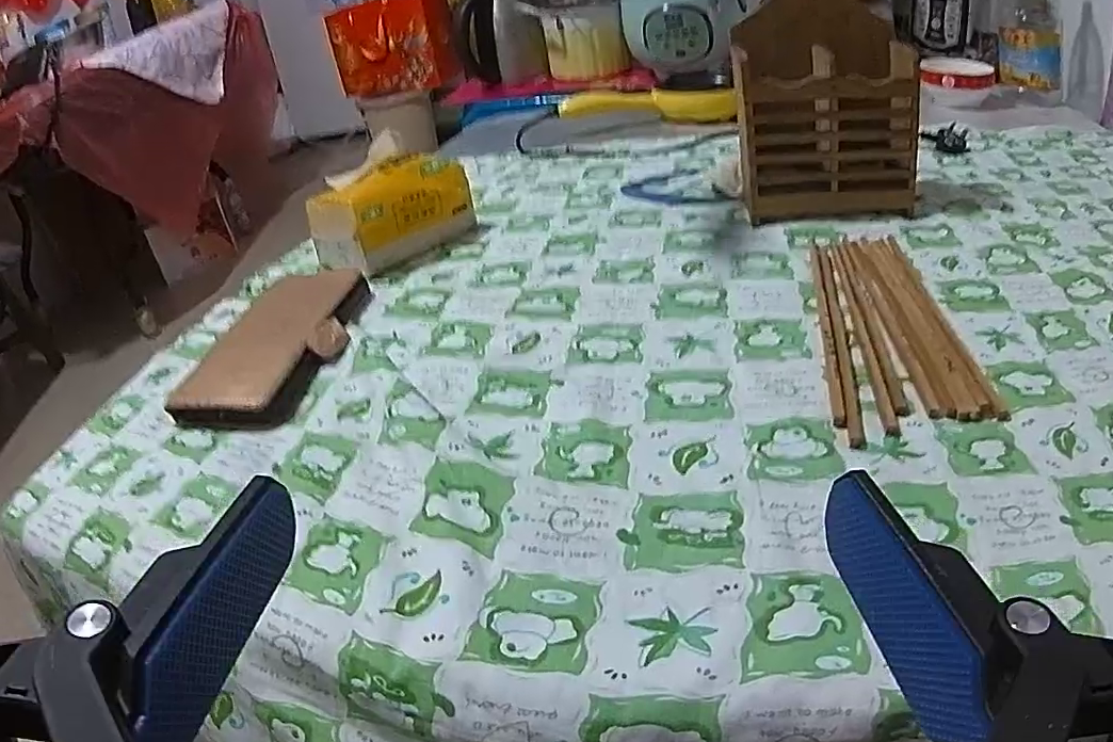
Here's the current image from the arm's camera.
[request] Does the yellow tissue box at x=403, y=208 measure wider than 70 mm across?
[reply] Yes
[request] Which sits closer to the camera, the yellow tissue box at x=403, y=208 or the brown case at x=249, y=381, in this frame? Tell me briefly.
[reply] The brown case sits closer.
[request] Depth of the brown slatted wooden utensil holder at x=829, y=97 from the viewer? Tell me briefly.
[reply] Roughly 454 mm from the viewpoint.
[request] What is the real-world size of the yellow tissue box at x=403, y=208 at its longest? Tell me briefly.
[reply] I'd put the yellow tissue box at x=403, y=208 at 145 mm.
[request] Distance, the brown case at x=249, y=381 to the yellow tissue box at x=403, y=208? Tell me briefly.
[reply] Just about 207 mm.
